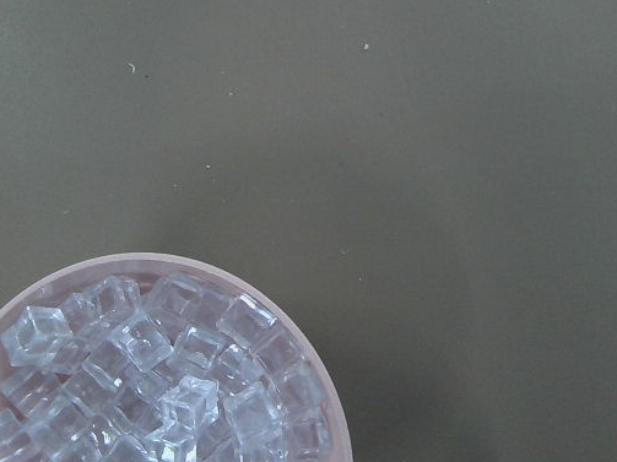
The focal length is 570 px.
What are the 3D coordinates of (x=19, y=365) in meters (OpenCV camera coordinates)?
(-0.146, 0.068, 0.287)

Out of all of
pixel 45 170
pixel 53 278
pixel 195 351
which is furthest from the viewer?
pixel 45 170

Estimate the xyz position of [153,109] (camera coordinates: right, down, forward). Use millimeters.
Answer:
(-102, -80, 372)

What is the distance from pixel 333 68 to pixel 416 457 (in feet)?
0.806

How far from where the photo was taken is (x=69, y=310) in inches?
11.31

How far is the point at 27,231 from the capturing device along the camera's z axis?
0.373 metres

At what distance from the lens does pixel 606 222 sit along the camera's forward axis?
1.132 ft

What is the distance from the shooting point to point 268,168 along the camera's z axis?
0.364 m

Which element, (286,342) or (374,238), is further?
(374,238)

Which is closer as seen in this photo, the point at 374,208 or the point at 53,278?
the point at 53,278

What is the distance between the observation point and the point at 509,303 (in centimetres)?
34.7

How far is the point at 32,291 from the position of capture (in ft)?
0.890

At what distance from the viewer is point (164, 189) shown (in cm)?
36.8

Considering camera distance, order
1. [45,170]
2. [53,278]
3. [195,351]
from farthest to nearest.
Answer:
[45,170]
[195,351]
[53,278]

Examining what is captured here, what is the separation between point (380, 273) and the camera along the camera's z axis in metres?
0.354

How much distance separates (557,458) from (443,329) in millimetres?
98

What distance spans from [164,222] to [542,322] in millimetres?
241

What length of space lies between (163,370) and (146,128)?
162mm

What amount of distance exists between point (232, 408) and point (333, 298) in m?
0.096

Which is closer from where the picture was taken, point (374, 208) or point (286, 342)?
point (286, 342)

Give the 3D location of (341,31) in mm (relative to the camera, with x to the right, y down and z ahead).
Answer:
(21, -129, 366)

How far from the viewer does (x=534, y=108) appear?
13.90 inches

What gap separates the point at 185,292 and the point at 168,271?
0.058 feet
